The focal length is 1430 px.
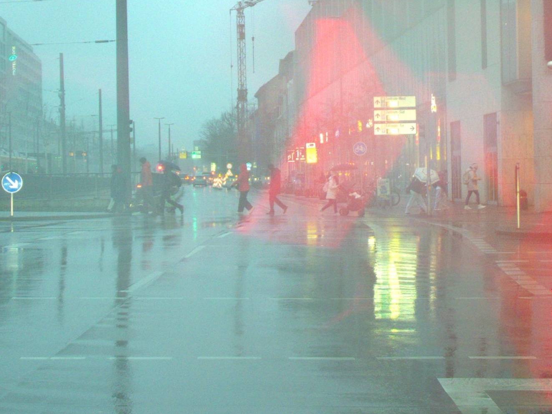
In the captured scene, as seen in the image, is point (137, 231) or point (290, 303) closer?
point (137, 231)

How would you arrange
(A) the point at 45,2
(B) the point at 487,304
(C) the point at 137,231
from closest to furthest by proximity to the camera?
(A) the point at 45,2 → (C) the point at 137,231 → (B) the point at 487,304

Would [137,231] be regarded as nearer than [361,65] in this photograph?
Yes

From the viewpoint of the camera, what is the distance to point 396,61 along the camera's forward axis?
59528 mm

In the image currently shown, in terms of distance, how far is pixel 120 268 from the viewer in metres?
42.8

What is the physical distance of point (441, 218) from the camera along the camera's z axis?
196ft

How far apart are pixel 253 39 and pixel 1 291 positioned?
2094 cm

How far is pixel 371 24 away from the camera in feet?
195

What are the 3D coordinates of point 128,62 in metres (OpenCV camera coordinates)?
(-4.41, -4.28, 42.69)

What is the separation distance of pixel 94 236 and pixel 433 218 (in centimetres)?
2078

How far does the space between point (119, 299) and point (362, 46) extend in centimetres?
2104

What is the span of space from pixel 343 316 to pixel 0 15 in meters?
23.3

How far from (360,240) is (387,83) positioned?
29.0 ft

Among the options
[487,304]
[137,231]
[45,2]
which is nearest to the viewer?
[45,2]

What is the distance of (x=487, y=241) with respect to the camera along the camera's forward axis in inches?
2343

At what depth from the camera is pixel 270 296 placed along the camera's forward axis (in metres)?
60.2

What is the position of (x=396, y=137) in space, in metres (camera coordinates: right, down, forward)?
(5.05, -2.86, 59.78)

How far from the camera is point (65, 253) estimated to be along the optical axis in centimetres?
4263

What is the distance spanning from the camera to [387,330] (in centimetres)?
5975

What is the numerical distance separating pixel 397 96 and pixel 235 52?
23.0 ft

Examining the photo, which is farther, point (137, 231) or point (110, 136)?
point (137, 231)

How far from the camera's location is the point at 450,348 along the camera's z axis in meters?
59.5

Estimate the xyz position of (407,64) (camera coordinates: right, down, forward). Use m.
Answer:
(5.48, -5.88, 59.54)
